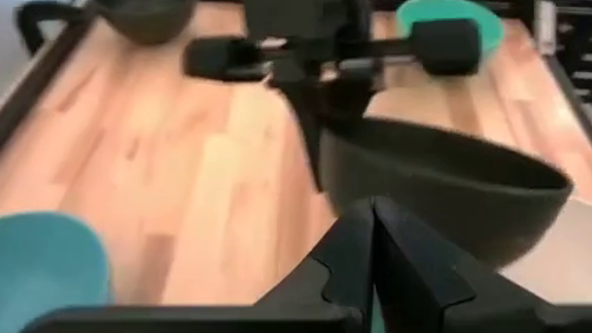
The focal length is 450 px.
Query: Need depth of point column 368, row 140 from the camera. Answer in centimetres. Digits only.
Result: 29.3
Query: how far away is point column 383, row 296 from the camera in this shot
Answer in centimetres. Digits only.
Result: 9.1
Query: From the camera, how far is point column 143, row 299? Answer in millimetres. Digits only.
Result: 417
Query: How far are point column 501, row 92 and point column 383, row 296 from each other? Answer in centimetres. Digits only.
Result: 61.4
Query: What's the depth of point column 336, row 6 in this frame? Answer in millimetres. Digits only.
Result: 218
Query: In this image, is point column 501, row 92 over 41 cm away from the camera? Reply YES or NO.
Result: YES.
